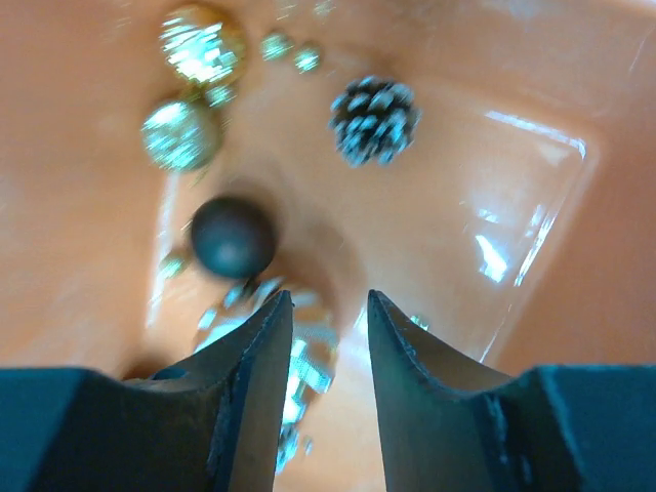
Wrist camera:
If I poke the gold glitter ball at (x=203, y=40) on its right side, will it slide toward the centre of the photo? no
If the photo is flipped horizontally, on which side of the pine cone would the gold glitter ball appear: left or right? right
Suppose the image is a map with north at the top. Is the gold glitter ball north of the pine cone? yes
